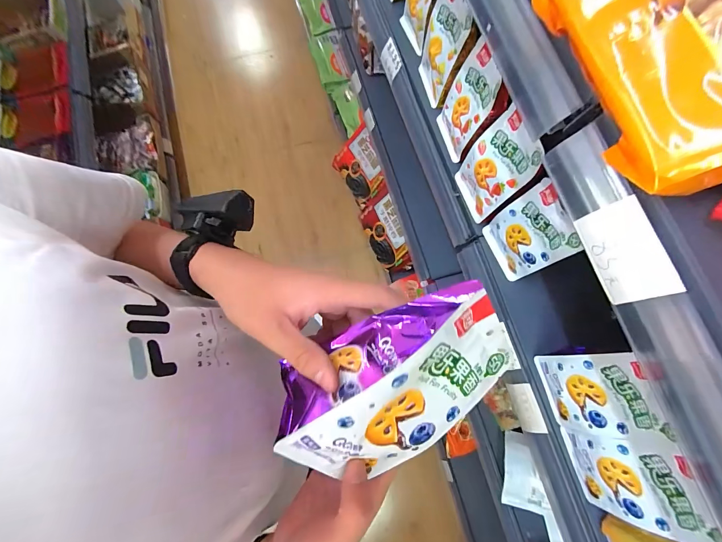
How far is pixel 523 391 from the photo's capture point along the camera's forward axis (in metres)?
0.472

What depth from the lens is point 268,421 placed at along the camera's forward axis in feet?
0.849

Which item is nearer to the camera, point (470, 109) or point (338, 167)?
point (470, 109)

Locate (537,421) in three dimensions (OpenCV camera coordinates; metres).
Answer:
(0.257, 0.217, 0.458)

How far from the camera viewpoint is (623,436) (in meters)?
0.357

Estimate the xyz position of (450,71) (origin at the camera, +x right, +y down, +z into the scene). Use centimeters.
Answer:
(14.0, -31.2, 49.5)

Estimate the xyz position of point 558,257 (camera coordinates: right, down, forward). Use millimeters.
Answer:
(242, -16, 387)

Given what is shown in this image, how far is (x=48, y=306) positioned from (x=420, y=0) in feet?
2.132

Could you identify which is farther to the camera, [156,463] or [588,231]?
[588,231]

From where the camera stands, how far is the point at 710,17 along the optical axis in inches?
6.79

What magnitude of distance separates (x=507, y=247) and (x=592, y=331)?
0.515 feet

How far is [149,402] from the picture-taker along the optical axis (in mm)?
182

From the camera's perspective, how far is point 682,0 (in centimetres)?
17.7

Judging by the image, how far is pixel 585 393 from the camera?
39.1cm

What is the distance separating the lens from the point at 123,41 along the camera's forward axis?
1.530 m

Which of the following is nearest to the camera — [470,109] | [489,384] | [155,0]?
[489,384]

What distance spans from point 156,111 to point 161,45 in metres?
0.744

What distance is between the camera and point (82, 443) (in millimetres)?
151

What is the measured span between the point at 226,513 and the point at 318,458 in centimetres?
7.6

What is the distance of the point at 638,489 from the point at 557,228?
0.306 m

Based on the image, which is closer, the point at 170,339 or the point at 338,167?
the point at 170,339

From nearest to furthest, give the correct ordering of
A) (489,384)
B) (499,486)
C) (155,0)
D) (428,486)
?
(489,384), (499,486), (428,486), (155,0)

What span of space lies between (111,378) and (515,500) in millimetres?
861
